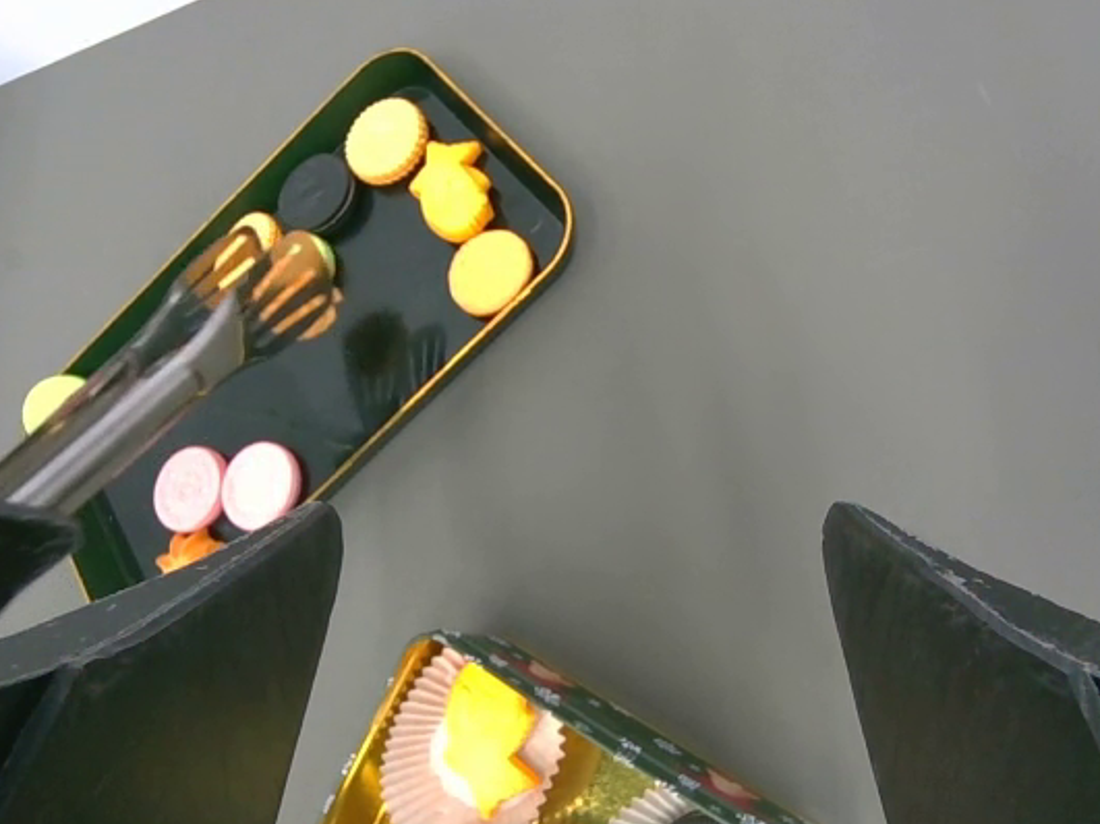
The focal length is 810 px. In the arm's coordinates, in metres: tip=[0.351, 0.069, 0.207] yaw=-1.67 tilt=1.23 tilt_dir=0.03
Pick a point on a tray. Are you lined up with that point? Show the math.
Tray: at (340, 392)
Spot straight below the gripper: (755, 612)
Offset right in the picture: about -0.202 m
Offset up in the picture: about 0.114 m
Picture right, in the arm's axes = (cos(yaw), sin(yaw)) = (cos(-1.67), sin(-1.67)) = (-0.099, -0.995)
Picture up, in the arm's axes = (-sin(yaw), cos(yaw)) = (0.995, -0.099)
Move = offset right * picture right + offset up * picture up = -0.202 * (-0.099, -0.995) + 0.114 * (0.995, -0.099) = (0.133, 0.190) m
Goal = tip + move = (0.351, 0.069) + (0.133, 0.190) = (0.484, 0.259) m
Length of the move = sqrt(0.133^2 + 0.190^2) = 0.232 m
Lined up (within 0.02 m)? 0.232 >= 0.02, so no
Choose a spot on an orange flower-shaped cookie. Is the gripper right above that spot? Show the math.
Orange flower-shaped cookie: at (450, 187)
Spot straight below the gripper: (755, 612)
Offset right in the picture: about -0.133 m
Offset up in the picture: about 0.206 m
Picture right, in the arm's axes = (cos(yaw), sin(yaw)) = (cos(-1.67), sin(-1.67)) = (-0.099, -0.995)
Picture up, in the arm's axes = (-sin(yaw), cos(yaw)) = (0.995, -0.099)
Move = offset right * picture right + offset up * picture up = -0.133 * (-0.099, -0.995) + 0.206 * (0.995, -0.099) = (0.218, 0.112) m
Goal = tip + move = (0.351, 0.069) + (0.218, 0.112) = (0.569, 0.181) m
Length of the move = sqrt(0.218^2 + 0.112^2) = 0.245 m
Lined up (within 0.02 m)? 0.245 >= 0.02, so no
